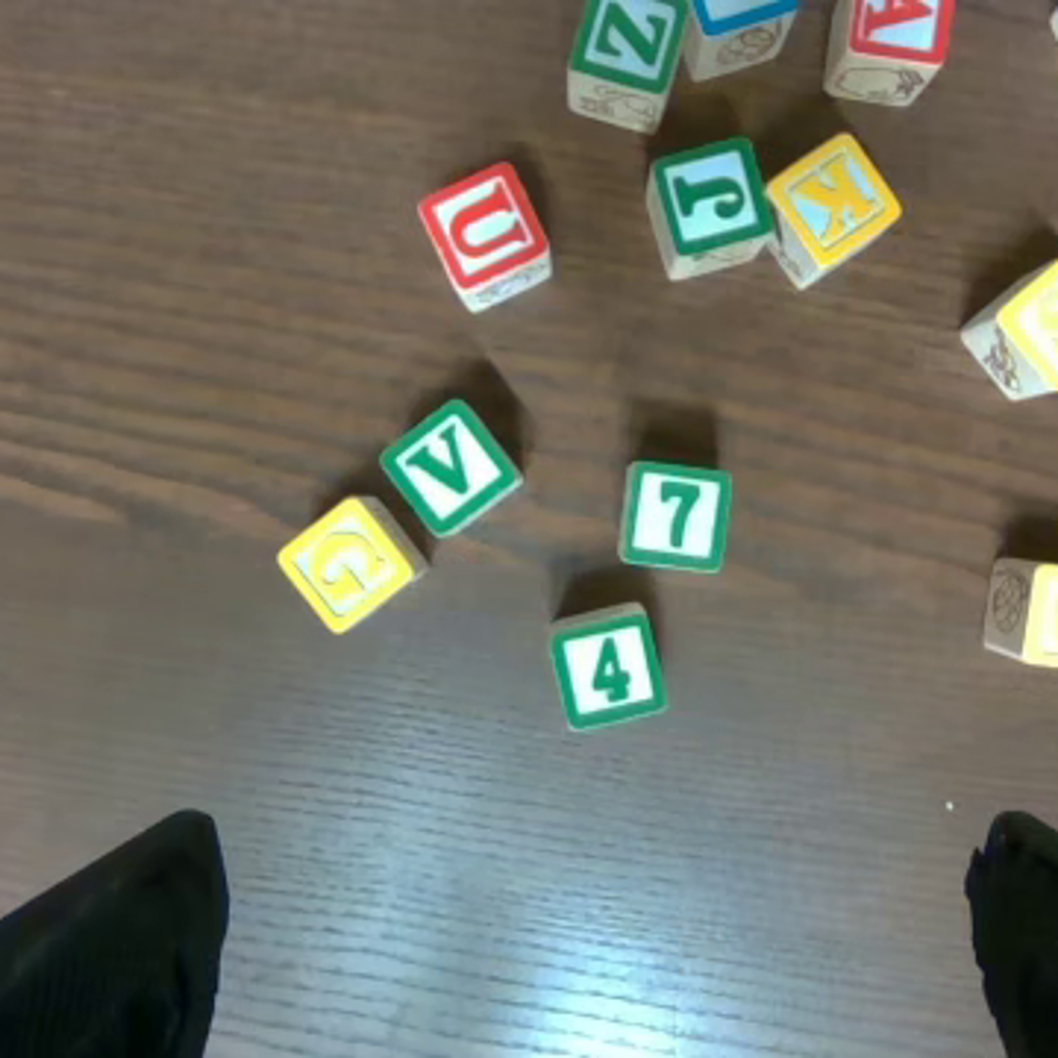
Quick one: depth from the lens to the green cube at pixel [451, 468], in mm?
Approximately 279 millimeters
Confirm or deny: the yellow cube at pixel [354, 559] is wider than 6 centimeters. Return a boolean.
False
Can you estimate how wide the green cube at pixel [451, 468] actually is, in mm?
Approximately 31 millimeters
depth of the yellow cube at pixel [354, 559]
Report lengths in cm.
Approximately 28.0 centimeters
